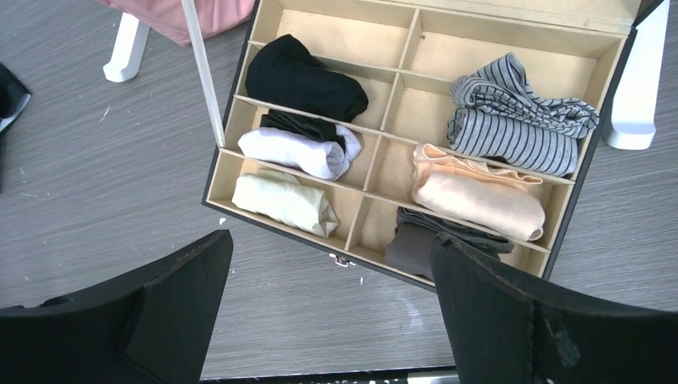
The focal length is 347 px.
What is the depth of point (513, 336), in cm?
8.1
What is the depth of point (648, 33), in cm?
28.9
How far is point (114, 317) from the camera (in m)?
0.072
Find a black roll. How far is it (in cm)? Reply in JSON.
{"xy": [304, 80], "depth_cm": 31.3}
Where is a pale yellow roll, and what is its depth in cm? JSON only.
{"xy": [284, 201], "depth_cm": 34.5}
